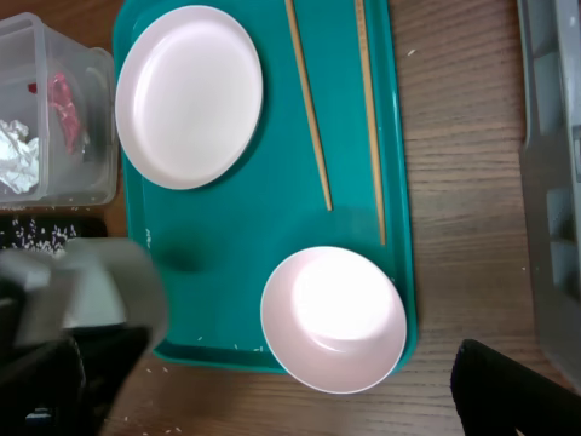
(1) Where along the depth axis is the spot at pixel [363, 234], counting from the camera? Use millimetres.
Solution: 351 millimetres
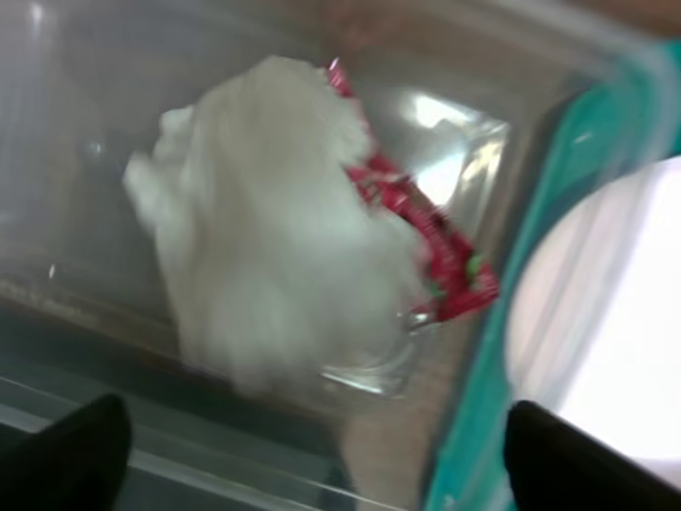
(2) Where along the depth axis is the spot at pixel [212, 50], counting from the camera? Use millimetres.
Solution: 227 millimetres
